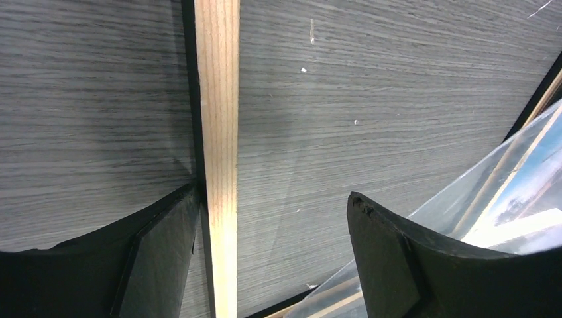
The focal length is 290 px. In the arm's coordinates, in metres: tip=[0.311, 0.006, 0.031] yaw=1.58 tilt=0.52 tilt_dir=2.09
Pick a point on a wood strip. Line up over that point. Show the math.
Wood strip: pixel (215, 99)
Spot straight below the gripper: (258, 171)
Offset right in the picture ~ -0.022 m
Offset up in the picture ~ 0.053 m
Picture right, in the arm's axes = (cos(yaw), sin(yaw)) = (cos(1.58), sin(1.58)) = (-0.009, 1.000)
Picture up, in the arm's axes = (-sin(yaw), cos(yaw)) = (-1.000, -0.009)
Move = offset right * picture right + offset up * picture up = -0.022 * (-0.009, 1.000) + 0.053 * (-1.000, -0.009) = (-0.053, -0.022) m
Goal = tip + move = (0.311, 0.006) + (-0.053, -0.022) = (0.258, -0.016) m
Length of the move = sqrt((-0.053)**2 + (-0.022)**2) = 0.057 m
Lined up already (within 0.02 m)? 0.057 >= 0.02, so no
